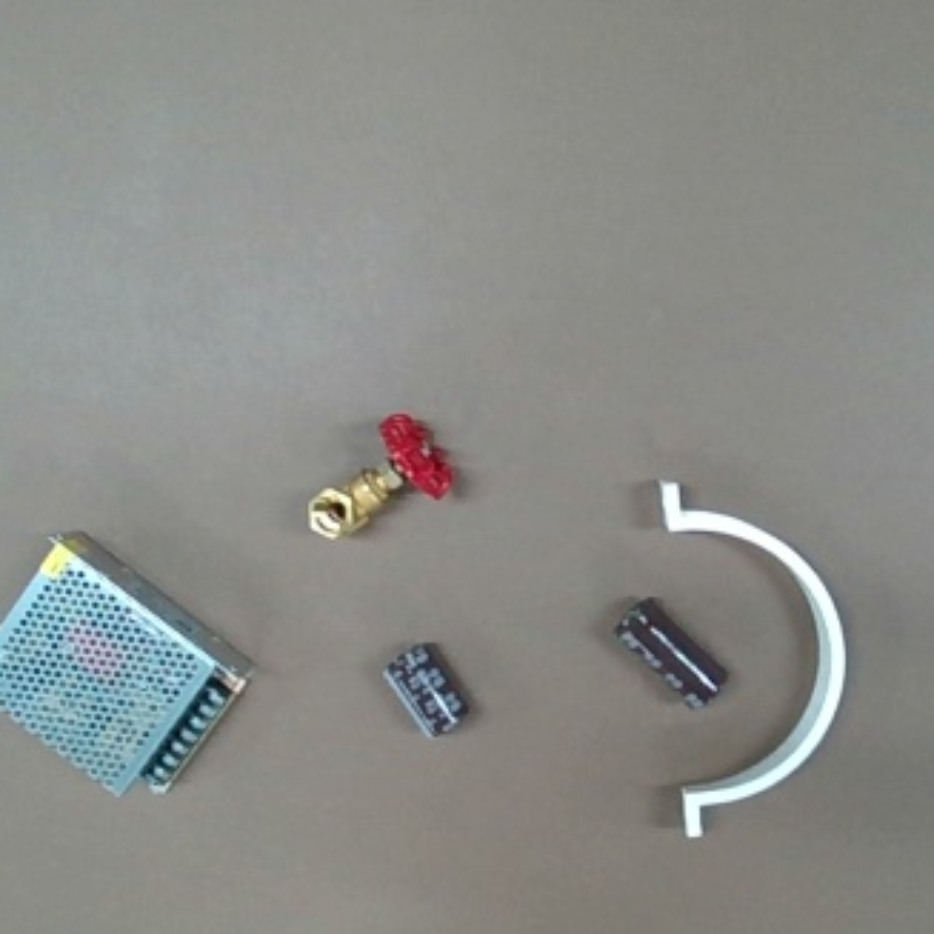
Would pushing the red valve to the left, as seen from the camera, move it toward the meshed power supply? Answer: yes
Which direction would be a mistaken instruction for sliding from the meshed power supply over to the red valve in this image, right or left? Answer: left
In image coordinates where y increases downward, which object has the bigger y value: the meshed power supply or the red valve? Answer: the meshed power supply
